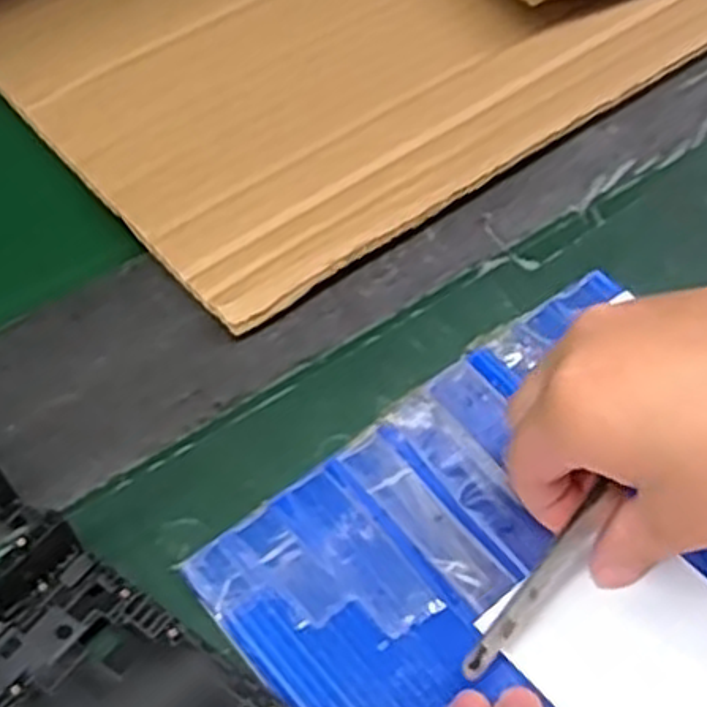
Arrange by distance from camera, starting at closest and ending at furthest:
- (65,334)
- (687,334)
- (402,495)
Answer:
(687,334) → (402,495) → (65,334)

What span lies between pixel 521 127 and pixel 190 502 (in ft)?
0.660

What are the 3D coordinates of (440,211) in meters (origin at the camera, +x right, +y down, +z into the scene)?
(0.033, -0.052, 0.385)

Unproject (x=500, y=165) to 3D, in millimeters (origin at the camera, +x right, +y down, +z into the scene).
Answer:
(57, -71, 398)

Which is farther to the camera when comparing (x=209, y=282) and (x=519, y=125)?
(x=519, y=125)

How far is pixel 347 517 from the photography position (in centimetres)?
31.1

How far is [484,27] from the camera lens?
1.461 feet

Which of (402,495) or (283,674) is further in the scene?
(402,495)

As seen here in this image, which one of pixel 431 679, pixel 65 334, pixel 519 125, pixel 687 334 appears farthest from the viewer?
pixel 519 125

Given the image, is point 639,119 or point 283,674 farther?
point 639,119

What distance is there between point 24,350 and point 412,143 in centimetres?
16.8

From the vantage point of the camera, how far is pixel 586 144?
0.416 metres

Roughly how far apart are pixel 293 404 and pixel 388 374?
3.5 centimetres

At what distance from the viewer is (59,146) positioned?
41.1 centimetres

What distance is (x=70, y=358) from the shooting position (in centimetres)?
35.0

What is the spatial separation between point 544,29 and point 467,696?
0.957ft

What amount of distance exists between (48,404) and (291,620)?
0.115m

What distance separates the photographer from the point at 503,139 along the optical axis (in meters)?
0.405

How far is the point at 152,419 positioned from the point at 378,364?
0.265 feet

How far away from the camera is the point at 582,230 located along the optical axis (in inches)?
15.41

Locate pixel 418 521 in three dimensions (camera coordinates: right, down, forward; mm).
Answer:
(20, 53, 311)

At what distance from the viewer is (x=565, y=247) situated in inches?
15.20

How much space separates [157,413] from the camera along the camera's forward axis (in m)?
0.339
